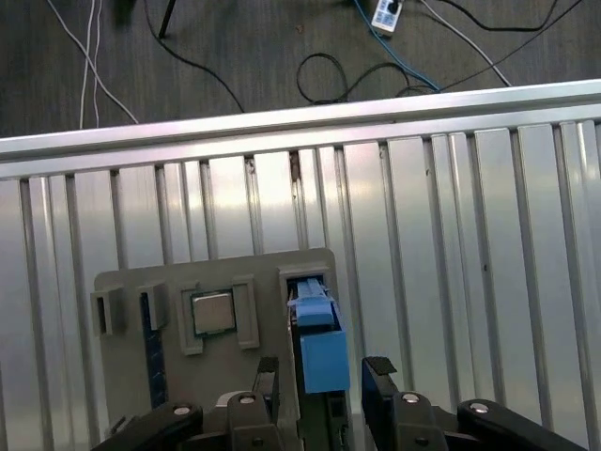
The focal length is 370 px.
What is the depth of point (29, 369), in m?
0.323
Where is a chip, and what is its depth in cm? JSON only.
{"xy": [213, 313], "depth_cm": 30.8}
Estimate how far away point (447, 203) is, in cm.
33.2
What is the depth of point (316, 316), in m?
0.166
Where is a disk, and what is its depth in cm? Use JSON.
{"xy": [315, 315], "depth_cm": 16.6}
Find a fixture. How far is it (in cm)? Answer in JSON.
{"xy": [117, 375], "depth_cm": 31.6}
